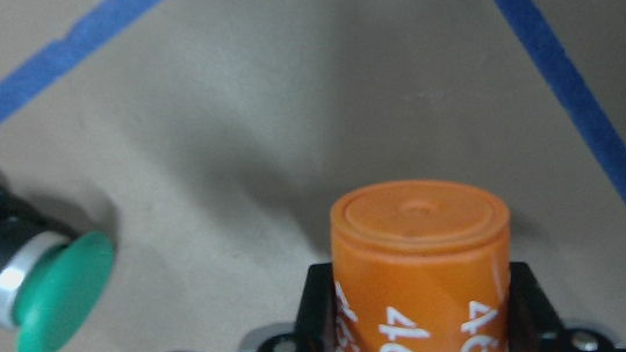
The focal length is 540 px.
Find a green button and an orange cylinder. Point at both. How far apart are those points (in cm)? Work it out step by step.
Green button: at (65, 284), depth ≈ 15.3 cm
Orange cylinder: at (419, 244), depth ≈ 12.6 cm
Offset in the image plane ≈ 10.0 cm
Depth offset = 15.3 − 12.6 = 2.7 cm
Straight-line distance = √(offset in the image plane² + depth offset²) = √(10.0² + 2.7²) = 10.4 cm
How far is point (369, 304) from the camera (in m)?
0.13
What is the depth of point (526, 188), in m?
0.18
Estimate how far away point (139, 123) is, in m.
0.17
